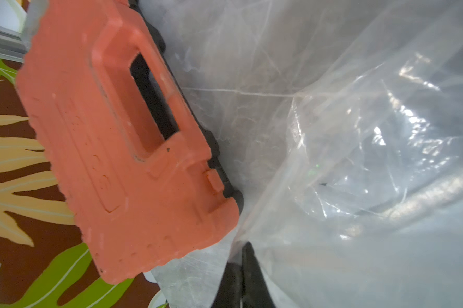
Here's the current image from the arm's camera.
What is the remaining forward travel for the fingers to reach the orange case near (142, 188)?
approximately 0.063 meters
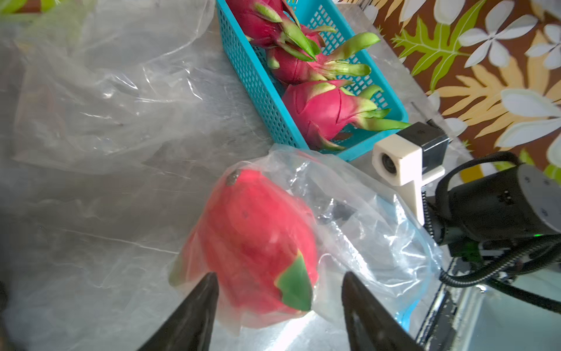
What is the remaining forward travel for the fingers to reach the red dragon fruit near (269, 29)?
approximately 0.301 meters
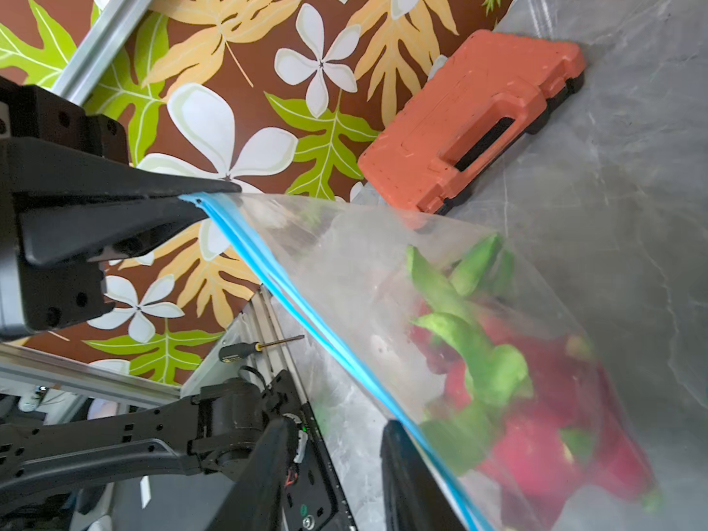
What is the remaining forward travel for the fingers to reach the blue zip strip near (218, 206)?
approximately 0.062 meters
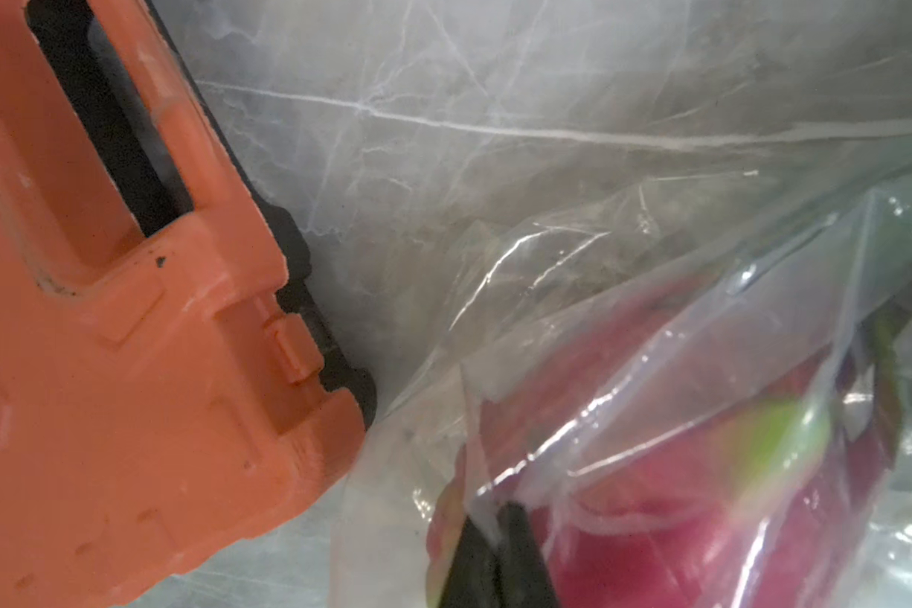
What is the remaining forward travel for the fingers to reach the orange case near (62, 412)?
approximately 0.051 meters
